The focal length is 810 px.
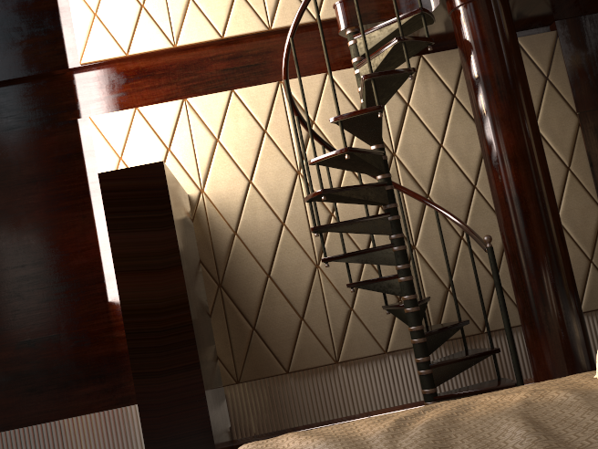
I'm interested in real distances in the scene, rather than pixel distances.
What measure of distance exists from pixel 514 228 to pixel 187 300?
168 cm

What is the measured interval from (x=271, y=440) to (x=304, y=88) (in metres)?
2.82

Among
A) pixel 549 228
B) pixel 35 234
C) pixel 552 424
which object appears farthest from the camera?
pixel 35 234

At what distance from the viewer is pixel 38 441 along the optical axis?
4778mm

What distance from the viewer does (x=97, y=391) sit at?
483 cm

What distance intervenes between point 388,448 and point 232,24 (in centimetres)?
348

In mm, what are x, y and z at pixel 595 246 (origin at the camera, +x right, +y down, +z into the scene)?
(1830, 136, 5019)

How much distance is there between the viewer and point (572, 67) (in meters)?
5.11

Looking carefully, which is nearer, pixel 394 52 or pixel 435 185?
pixel 394 52

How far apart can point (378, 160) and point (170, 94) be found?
4.98 ft

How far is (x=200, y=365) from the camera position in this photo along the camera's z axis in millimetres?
3644

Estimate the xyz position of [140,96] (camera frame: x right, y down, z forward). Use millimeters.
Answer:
(-1000, -810, 5073)

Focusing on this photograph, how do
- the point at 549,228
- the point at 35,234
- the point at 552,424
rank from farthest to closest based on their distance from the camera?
the point at 35,234 > the point at 549,228 > the point at 552,424

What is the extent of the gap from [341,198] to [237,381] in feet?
4.40

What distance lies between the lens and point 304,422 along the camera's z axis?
15.9 feet

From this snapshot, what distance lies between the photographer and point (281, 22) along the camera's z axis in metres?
5.05

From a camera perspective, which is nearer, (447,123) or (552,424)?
(552,424)

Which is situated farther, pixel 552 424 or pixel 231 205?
pixel 231 205

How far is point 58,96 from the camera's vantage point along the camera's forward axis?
5.05 metres

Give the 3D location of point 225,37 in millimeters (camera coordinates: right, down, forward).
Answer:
(-462, -1174, 5048)

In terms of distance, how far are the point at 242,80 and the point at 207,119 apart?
1.18 ft

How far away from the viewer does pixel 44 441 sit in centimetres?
479

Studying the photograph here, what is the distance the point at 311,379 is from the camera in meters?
4.88
